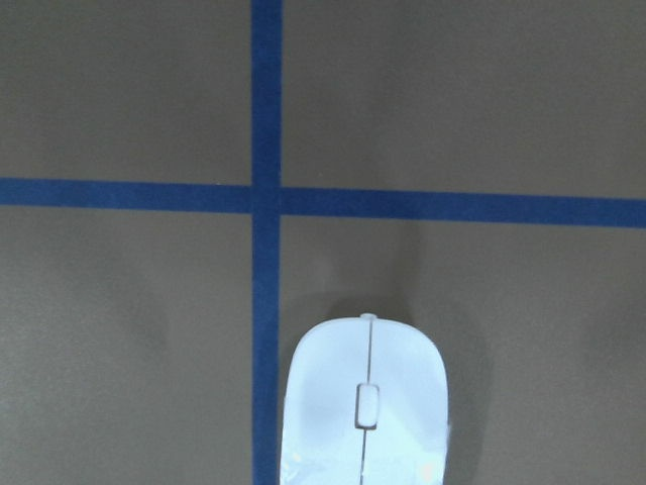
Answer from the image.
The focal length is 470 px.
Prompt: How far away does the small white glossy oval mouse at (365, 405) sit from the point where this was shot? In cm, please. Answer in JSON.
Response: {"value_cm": 14.6}

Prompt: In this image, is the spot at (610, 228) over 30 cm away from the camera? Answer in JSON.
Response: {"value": false}

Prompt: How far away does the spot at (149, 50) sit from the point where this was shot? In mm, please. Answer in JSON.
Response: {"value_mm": 145}

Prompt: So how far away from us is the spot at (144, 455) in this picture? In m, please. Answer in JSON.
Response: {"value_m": 0.183}

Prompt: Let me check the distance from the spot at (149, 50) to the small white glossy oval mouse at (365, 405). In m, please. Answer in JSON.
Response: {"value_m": 0.129}

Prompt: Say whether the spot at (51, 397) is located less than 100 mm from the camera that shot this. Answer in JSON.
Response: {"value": false}

